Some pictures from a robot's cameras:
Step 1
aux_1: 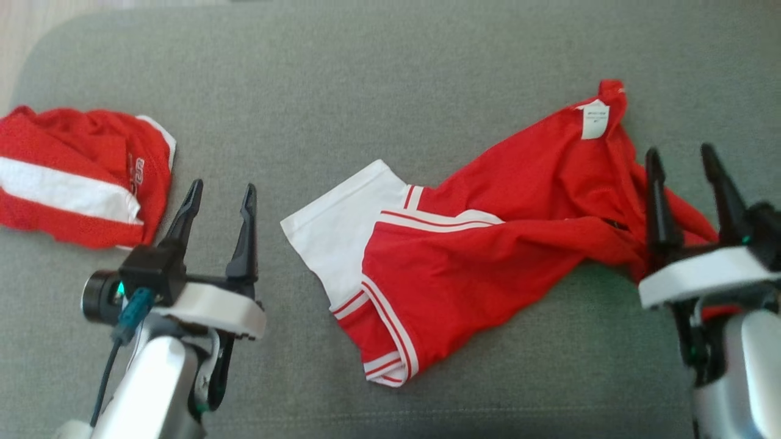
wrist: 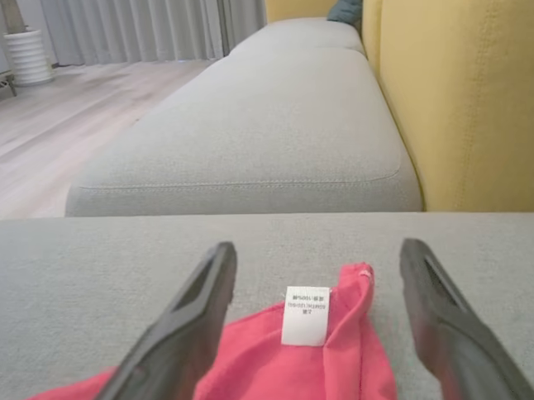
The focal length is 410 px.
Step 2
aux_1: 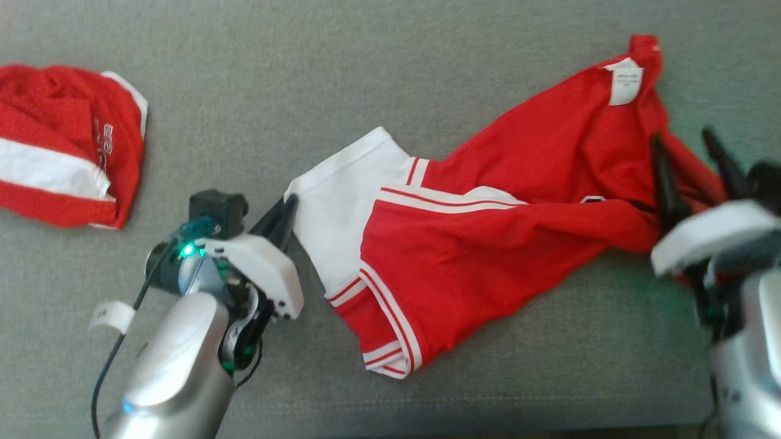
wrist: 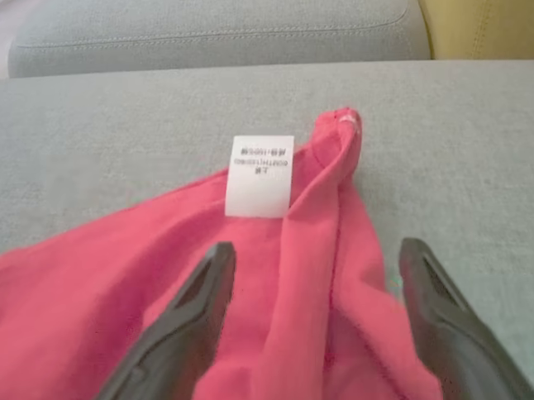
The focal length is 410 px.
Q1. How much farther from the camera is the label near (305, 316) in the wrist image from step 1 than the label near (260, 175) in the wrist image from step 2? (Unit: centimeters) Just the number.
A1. 6.9

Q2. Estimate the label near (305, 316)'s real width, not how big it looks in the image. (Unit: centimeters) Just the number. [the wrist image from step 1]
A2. 2.5

